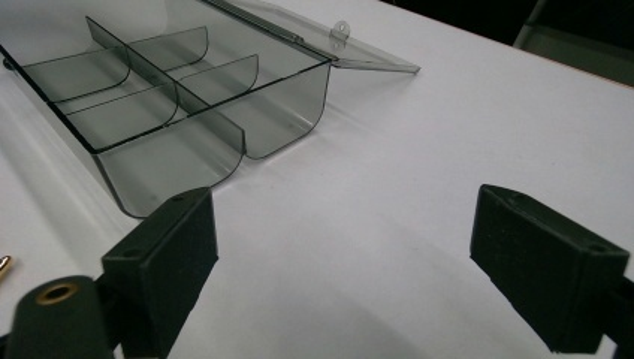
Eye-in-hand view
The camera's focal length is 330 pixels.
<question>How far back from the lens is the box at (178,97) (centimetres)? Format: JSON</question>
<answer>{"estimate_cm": 18.4}</answer>
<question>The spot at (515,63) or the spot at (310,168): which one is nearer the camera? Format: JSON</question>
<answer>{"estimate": "spot at (310,168)"}</answer>
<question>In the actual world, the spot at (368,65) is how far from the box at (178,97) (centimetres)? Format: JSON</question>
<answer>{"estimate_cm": 16.3}</answer>
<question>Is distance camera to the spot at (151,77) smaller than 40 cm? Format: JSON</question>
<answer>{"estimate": true}</answer>
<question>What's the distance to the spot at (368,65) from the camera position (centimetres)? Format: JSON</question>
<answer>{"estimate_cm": 27.8}</answer>
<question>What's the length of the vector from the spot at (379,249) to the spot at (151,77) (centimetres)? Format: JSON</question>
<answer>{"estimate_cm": 17.0}</answer>
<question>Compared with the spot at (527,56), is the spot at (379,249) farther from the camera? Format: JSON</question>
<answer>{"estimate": false}</answer>
